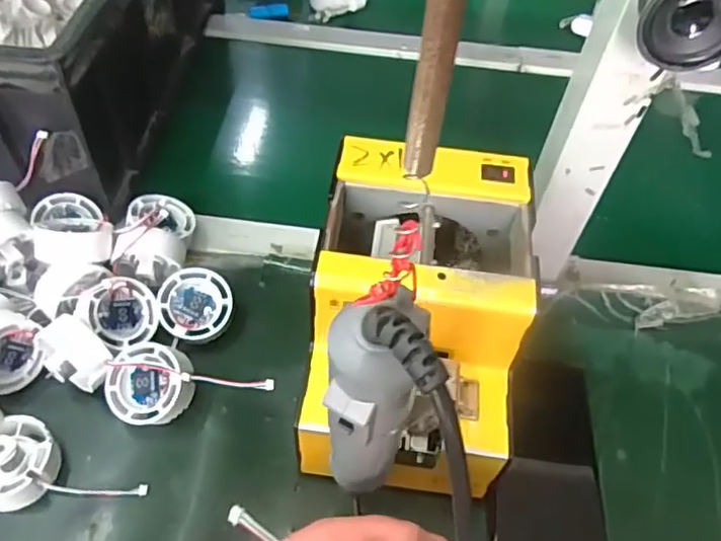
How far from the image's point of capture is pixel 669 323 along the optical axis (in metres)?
0.488

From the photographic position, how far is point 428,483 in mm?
385

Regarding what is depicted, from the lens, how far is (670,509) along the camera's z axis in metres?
0.412

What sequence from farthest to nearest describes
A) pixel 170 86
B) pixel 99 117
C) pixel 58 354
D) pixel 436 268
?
pixel 170 86 → pixel 99 117 → pixel 58 354 → pixel 436 268

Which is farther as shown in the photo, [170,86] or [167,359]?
[170,86]

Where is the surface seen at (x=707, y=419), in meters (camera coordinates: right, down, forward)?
(0.256, 0.110, 0.452)

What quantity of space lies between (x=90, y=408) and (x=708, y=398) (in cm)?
45.7

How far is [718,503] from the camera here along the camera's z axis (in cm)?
41.5

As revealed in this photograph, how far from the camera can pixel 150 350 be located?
42.1 centimetres

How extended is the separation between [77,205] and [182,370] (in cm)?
19.2

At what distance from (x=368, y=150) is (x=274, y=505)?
0.778 feet

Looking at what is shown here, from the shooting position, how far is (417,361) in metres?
0.159

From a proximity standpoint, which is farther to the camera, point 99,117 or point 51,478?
point 99,117

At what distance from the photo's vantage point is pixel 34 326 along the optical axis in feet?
1.408

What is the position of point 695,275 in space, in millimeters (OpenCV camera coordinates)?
(293, 4, 535)

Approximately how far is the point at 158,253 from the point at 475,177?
253 mm

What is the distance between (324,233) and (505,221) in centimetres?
12.1

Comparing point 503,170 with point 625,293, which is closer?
point 503,170

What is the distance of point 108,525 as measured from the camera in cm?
38.3

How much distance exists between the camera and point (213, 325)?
454 millimetres

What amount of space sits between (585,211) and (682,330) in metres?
0.143

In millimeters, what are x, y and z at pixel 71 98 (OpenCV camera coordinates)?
(-205, -122, 434)

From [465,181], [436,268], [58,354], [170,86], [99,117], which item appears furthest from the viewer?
[170,86]
